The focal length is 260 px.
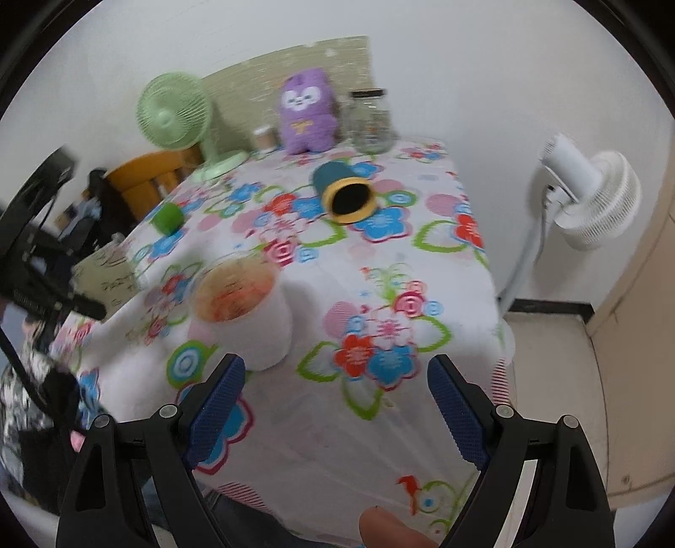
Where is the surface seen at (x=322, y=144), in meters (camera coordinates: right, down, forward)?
(-0.030, -0.333, 0.539)

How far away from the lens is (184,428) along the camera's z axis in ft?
0.202

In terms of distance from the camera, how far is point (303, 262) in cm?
29.1

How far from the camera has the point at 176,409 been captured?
6.8 cm

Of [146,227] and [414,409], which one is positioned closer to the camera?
[414,409]

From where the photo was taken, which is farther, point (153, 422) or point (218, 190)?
point (218, 190)

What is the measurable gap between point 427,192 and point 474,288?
0.644 feet

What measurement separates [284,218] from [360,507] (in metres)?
0.358

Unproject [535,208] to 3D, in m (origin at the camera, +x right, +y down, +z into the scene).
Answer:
(0.614, -0.246, 0.600)

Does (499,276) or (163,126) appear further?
(499,276)

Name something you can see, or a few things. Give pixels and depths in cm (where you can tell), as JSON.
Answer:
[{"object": "green desk fan", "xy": [177, 122], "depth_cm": 42.8}, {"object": "white floor fan", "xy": [591, 198]}]

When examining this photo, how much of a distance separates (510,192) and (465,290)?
0.599m

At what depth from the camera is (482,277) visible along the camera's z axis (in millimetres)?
238

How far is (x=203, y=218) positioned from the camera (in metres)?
0.423

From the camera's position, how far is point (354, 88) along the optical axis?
1.643 ft

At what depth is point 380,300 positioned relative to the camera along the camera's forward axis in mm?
239

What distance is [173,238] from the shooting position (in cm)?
40.2

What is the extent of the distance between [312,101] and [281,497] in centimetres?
66.6
